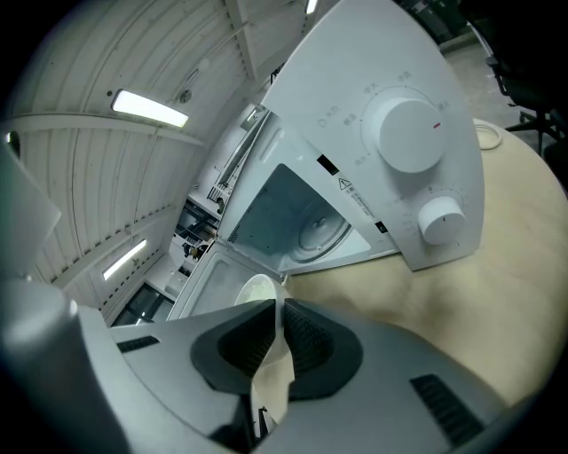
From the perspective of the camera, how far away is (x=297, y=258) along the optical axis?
0.339 m

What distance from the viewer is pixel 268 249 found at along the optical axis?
411 mm

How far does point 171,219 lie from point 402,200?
456.6cm

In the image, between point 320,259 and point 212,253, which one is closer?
point 320,259

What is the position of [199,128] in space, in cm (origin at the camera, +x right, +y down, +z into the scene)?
(-174.0, -221.4, 217.2)

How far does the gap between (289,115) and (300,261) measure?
298mm

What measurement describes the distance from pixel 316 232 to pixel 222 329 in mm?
315

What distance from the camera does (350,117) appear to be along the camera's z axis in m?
0.054

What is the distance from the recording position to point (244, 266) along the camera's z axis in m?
0.358

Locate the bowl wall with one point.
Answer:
(253,291)

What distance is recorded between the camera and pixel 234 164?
2.751m

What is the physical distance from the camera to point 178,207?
10.555 feet

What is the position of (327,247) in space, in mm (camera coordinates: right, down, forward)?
(96, 34, 272)

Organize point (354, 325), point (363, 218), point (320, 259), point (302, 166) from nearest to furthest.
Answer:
1. point (354, 325)
2. point (302, 166)
3. point (363, 218)
4. point (320, 259)

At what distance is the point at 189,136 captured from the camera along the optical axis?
1.942 meters

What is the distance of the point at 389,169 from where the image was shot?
0.066m

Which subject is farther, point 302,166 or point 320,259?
point 320,259

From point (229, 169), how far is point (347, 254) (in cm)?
308.0
